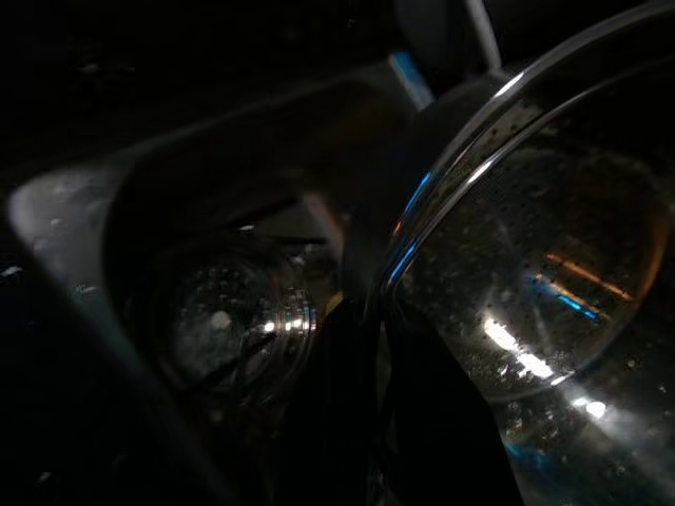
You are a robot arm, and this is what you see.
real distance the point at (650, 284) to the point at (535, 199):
6.3 centimetres.
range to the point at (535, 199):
15.2 centimetres.
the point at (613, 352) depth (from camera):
17.8 centimetres.
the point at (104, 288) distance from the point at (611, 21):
24.4 centimetres.
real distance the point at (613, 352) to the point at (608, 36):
14.1 centimetres.
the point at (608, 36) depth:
8.4 centimetres.
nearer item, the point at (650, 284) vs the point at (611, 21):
The point at (611, 21).
